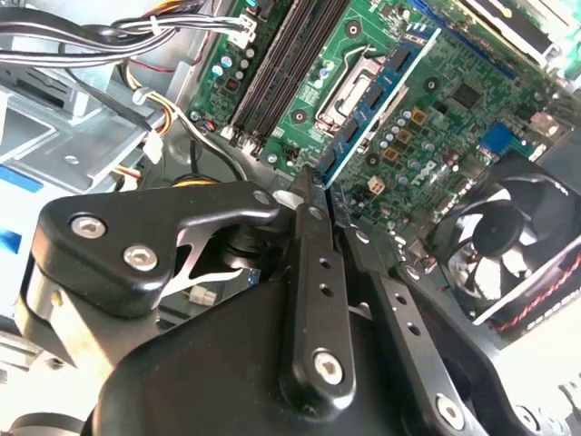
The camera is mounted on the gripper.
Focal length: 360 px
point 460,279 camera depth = 24.8 cm
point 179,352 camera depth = 6.3 cm
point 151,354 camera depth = 6.1 cm
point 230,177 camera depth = 33.2 cm
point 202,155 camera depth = 32.3 cm
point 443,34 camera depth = 26.0 cm
